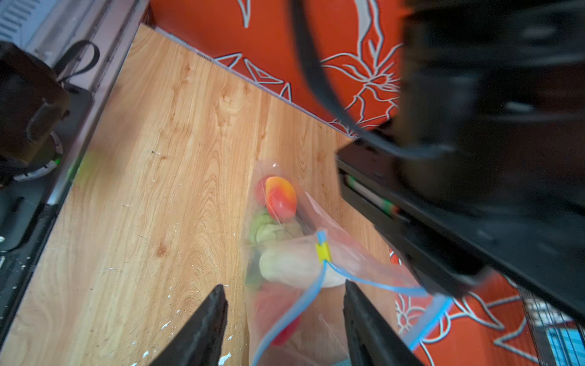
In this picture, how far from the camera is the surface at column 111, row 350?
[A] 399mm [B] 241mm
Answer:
B
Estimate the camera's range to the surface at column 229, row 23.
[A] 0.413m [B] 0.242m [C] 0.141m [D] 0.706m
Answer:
A
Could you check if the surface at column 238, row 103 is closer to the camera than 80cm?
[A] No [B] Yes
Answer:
B
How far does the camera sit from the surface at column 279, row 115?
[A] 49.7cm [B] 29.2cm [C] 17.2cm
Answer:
A
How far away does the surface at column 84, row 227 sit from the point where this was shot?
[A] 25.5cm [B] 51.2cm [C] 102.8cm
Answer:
A
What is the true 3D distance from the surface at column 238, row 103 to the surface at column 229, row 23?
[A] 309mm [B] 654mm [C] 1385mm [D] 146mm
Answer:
D
